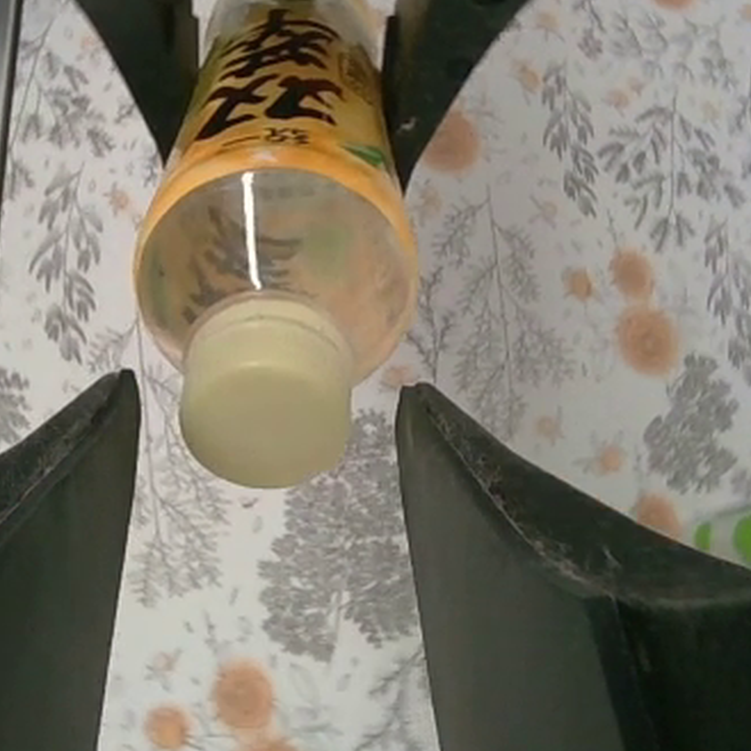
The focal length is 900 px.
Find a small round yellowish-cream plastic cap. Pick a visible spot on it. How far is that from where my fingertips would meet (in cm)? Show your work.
Where the fingertips would meet: at (265, 399), depth ≈ 14.9 cm
Small round yellowish-cream plastic cap: at (268, 366), depth ≈ 15.2 cm
Forward = object depth − fingertip depth = 15.2 − 14.9 = 0.3 cm
Right of the fingertips ≈ 0.0 cm
Down from the fingertips ≈ -0.5 cm
Straight-line distance = √(forward² + right² + down²) = √(0.3² + 0.0² + (-0.5)²) = 0.6 cm
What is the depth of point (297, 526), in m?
0.464
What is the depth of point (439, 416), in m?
0.124
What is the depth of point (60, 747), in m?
0.098
